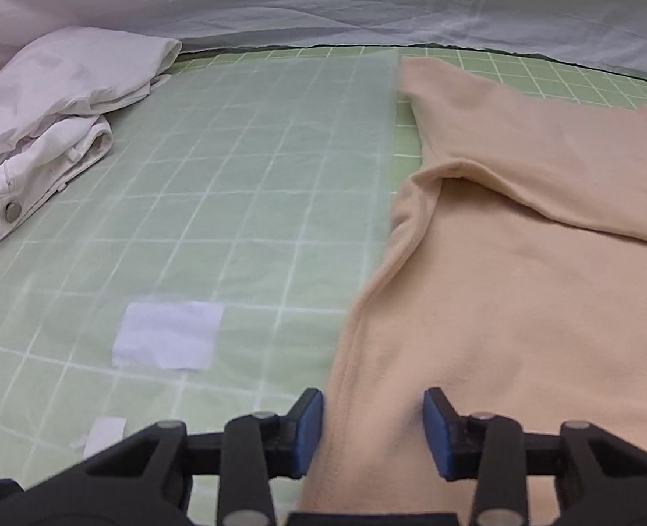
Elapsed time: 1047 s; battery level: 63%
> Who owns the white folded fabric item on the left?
I can't tell from the photo who owns it.
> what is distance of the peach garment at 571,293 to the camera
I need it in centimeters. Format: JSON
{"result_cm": 19.0}
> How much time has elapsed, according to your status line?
1047 s
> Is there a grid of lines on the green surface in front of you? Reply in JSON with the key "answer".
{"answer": "yes"}
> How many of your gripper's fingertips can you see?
You can see two of your gripper's fingertips.
